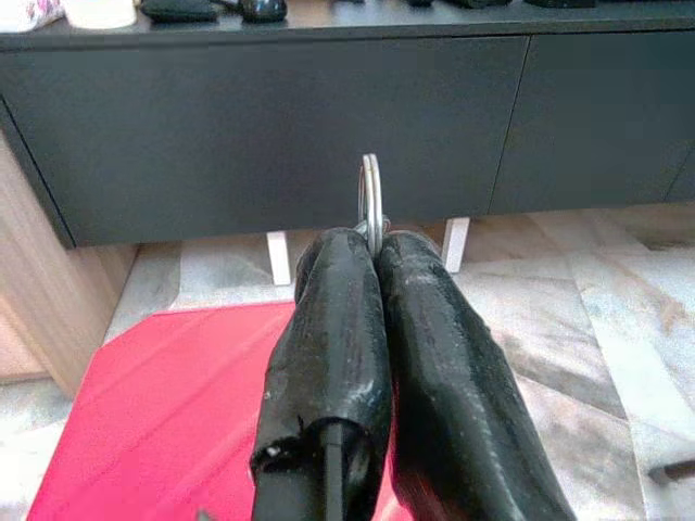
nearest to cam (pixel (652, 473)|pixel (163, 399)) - pixel (163, 399)
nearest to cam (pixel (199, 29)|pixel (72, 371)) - pixel (199, 29)
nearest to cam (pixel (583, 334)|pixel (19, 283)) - pixel (19, 283)
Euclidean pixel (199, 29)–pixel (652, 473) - 94 cm
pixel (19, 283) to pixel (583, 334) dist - 100 cm
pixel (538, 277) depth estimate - 103 cm
